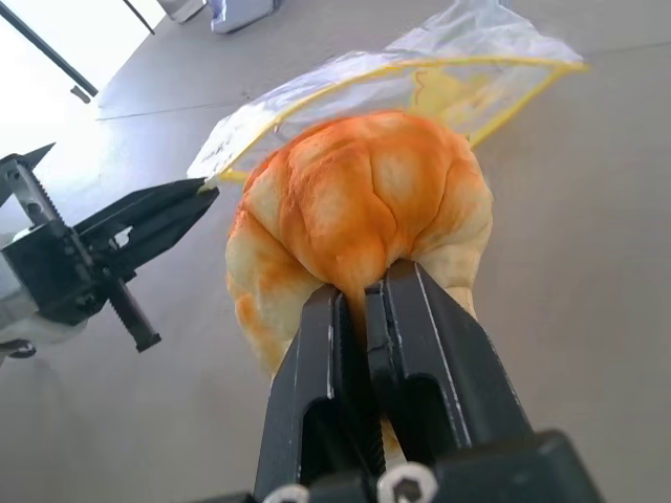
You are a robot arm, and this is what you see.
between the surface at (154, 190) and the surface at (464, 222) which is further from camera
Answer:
surface at (154, 190)
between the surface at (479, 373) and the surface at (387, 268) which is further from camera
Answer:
surface at (387, 268)
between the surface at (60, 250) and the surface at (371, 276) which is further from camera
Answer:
surface at (60, 250)
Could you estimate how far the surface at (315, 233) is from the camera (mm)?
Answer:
85
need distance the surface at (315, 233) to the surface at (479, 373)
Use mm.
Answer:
42
